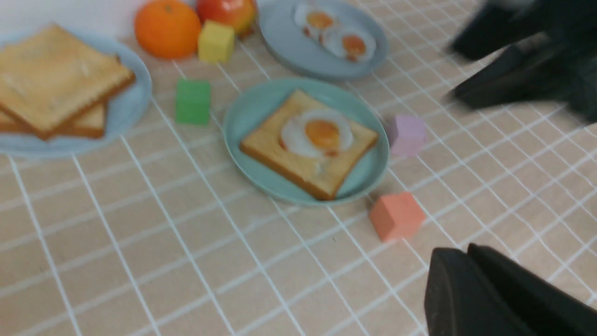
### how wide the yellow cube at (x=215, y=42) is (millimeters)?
Approximately 44mm

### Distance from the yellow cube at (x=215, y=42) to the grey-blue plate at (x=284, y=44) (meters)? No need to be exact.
Approximately 0.11m

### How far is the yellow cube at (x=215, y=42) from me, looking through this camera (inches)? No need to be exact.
Approximately 20in

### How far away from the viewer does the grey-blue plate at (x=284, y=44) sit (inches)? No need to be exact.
Approximately 23in

